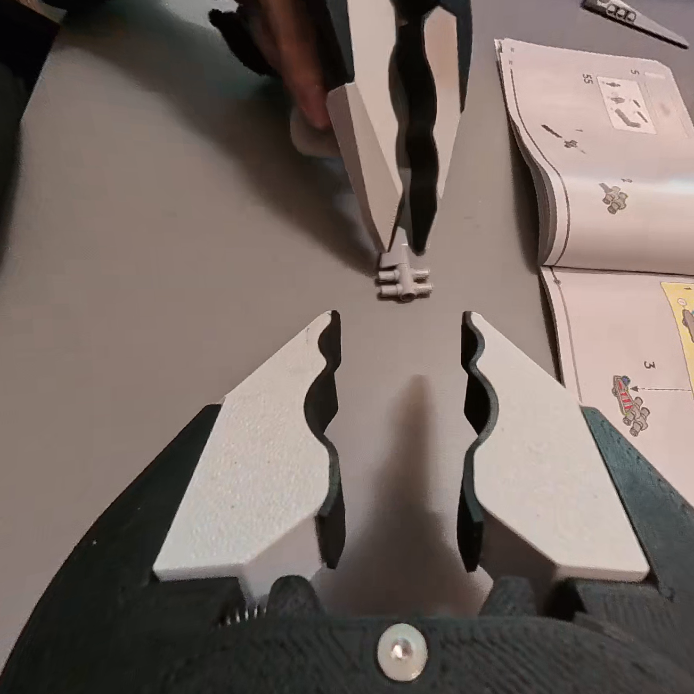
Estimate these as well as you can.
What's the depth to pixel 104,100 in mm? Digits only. 248
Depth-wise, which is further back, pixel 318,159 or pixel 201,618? pixel 318,159
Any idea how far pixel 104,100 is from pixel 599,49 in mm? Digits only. 324
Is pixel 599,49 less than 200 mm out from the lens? No
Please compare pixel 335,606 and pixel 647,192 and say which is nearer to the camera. pixel 335,606
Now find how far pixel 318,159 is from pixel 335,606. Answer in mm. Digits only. 208
